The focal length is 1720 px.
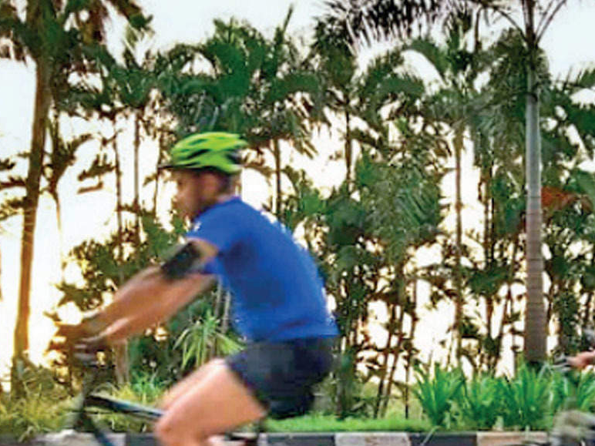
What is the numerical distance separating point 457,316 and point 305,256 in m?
40.6

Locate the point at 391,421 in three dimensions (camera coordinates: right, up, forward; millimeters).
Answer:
(665, -1402, 12084)

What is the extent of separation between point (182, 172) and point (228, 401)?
823mm

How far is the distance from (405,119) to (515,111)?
9.24m

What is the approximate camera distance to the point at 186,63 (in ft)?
139

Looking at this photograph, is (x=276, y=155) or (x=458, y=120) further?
(x=276, y=155)

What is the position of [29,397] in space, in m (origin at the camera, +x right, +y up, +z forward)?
(-1.85, -1.21, 11.94)

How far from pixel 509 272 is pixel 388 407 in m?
5.36

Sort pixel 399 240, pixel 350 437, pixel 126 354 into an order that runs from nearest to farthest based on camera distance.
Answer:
pixel 350 437 < pixel 399 240 < pixel 126 354

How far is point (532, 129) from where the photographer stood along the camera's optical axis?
71.7 feet

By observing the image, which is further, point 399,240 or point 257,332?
point 399,240

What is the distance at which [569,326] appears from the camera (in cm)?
4950

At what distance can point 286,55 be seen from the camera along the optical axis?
40.9 m

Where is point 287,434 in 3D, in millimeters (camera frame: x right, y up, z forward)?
(-69, -1409, 11412)

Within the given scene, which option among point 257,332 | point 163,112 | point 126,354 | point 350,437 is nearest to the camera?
point 257,332

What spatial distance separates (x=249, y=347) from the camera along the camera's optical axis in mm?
6009

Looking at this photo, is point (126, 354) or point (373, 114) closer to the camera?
point (126, 354)

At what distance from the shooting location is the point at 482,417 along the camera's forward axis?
12.0 meters

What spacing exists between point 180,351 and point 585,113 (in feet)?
38.7

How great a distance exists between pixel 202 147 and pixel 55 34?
35.3 metres

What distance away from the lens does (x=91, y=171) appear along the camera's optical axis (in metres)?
46.9

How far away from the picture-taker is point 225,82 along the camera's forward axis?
128 feet

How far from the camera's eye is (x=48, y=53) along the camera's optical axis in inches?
1616
